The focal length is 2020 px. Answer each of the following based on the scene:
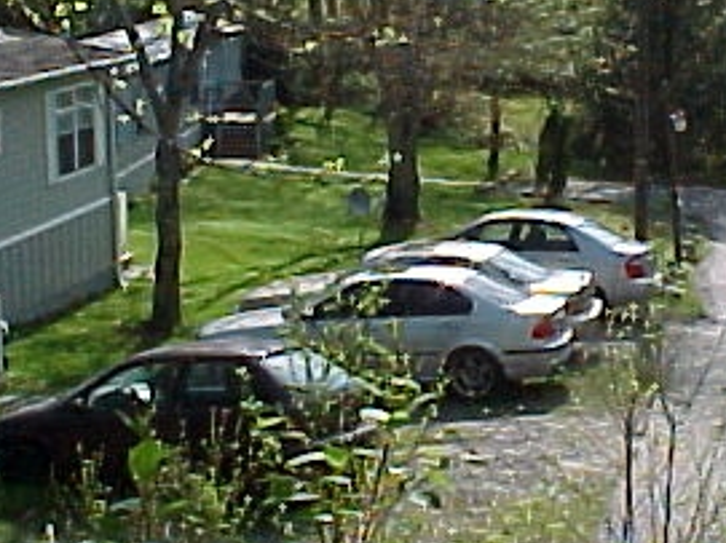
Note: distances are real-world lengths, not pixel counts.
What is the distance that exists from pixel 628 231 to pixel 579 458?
19770 mm

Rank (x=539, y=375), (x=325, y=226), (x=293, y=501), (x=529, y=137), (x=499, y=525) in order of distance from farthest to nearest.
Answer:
(x=529, y=137) → (x=325, y=226) → (x=539, y=375) → (x=499, y=525) → (x=293, y=501)

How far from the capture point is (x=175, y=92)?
850 inches

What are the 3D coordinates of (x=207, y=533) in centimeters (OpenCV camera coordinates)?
(-49, 82, 641)

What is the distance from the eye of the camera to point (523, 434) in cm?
1667

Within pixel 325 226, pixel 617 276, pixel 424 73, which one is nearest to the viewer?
pixel 617 276

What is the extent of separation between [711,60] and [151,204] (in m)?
13.1

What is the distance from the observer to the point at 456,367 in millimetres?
18727

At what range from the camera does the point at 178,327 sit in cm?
2323

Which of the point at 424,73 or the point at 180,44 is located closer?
the point at 180,44

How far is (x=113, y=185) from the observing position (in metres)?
27.3

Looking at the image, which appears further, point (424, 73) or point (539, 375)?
point (424, 73)

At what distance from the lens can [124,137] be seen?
37.3 meters

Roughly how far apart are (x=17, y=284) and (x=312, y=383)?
17.9 metres

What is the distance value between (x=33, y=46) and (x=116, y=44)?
151 centimetres

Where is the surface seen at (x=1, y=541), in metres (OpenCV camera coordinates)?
(-2.48, 1.85, 14.00)

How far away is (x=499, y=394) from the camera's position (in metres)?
18.9

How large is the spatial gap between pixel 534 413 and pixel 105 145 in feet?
36.5

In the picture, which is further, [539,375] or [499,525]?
[539,375]

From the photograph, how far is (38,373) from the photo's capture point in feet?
69.3

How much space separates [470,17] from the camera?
30737mm

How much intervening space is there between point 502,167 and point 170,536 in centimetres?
3920

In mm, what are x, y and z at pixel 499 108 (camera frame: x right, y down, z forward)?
(2955, -3530, 43444)
